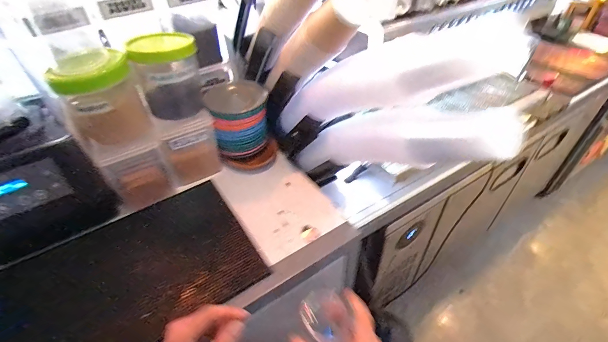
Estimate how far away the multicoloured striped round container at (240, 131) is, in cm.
76.5
